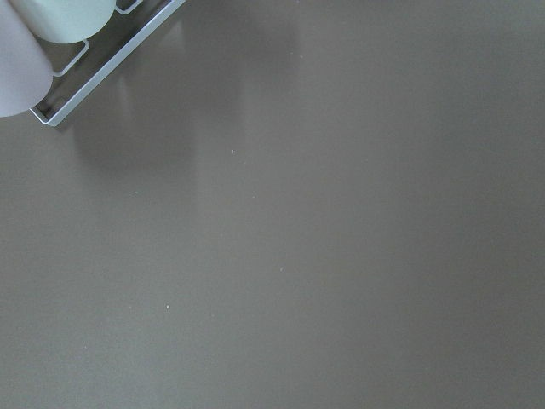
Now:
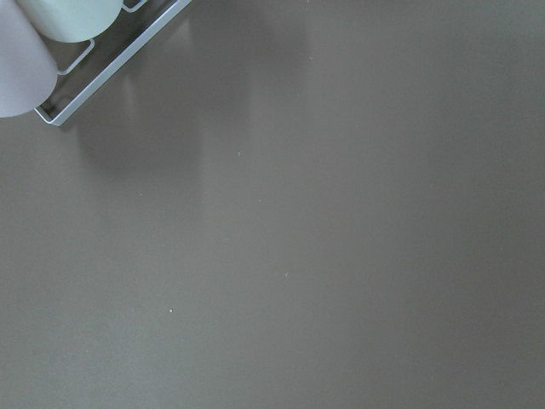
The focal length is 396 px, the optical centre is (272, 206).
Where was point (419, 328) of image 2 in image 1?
[531, 251]
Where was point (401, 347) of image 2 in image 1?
[517, 270]
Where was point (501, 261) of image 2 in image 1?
out of view
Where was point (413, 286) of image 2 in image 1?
[522, 214]
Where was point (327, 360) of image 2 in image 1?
[453, 287]
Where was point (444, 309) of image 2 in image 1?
out of view
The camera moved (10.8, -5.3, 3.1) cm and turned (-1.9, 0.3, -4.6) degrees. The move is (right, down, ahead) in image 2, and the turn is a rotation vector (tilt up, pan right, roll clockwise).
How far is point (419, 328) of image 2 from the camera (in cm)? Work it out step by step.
Same point in image 1: (531, 251)
Lens distortion: small
Without the rotation = (531, 251) rotated by (1.9, -0.3, 4.6) degrees = (523, 258)
Parallax in x = 523 - 419 = 104 px
Pixels from centre = 523 - 272 = 251 px
Depth = (focal length * move right - pixels from centre * move ahead) / parallax = (396 * 10.8 - 251 * 3.1) / 104 = (4276.8 - 778.1) / 104 = 3498.7 / 104 = 33.6 cm
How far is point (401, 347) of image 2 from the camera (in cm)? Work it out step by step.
Same point in image 1: (517, 270)
Lens distortion: small
Without the rotation = (517, 270) rotated by (1.9, -0.3, 4.6) degrees = (507, 276)
Parallax in x = 507 - 401 = 106 px
Pixels from centre = 507 - 272 = 235 px
Depth = (focal length * move right - pixels from centre * move ahead) / parallax = (396 * 10.8 - 235 * 3.1) / 106 = (4276.8 - 728.5) / 106 = 3548.3 / 106 = 33.5 cm
